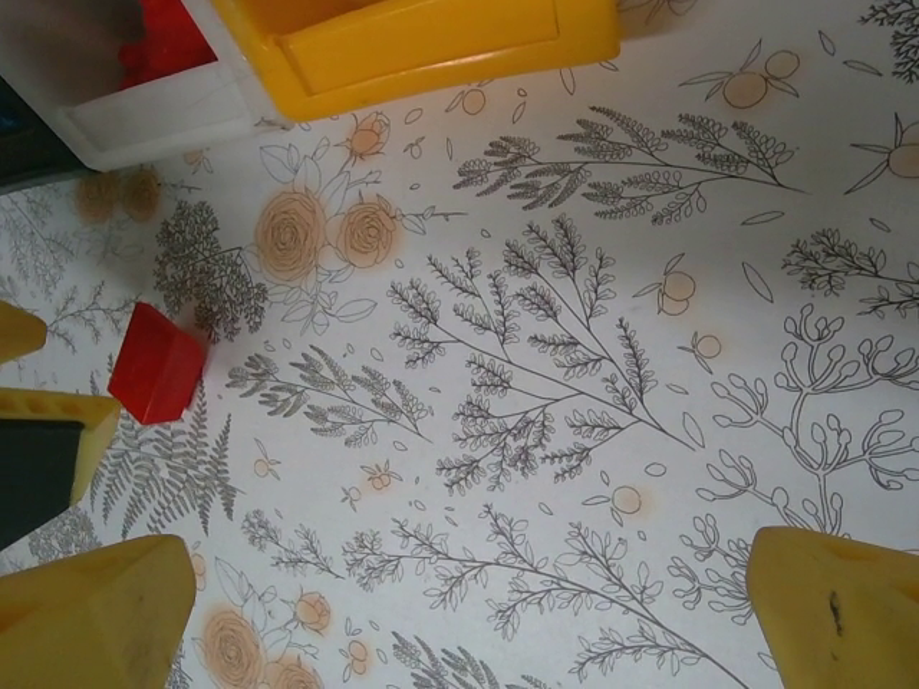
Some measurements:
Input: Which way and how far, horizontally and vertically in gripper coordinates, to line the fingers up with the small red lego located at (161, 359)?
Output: 13.5 cm left / 4.0 cm down
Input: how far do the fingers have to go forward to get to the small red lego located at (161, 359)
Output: Approx. 15.4 cm
